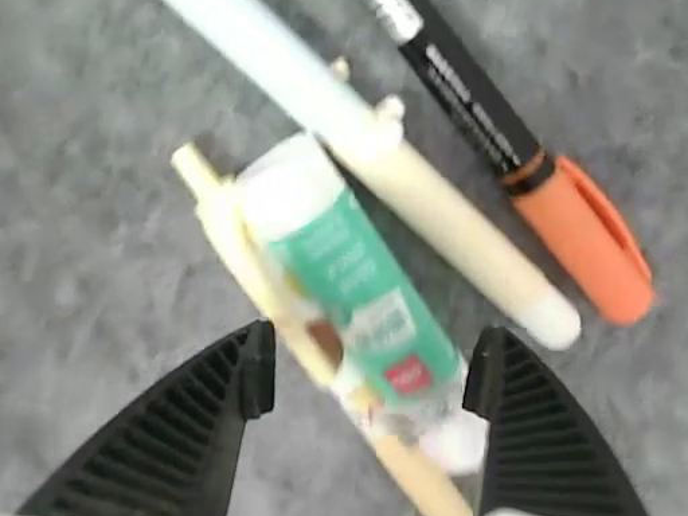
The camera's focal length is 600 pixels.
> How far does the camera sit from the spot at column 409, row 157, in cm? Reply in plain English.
It's 12.1 centimeters away.
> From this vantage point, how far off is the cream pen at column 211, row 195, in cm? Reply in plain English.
Close to 12.5 centimeters.
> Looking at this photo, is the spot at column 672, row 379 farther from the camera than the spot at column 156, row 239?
Yes
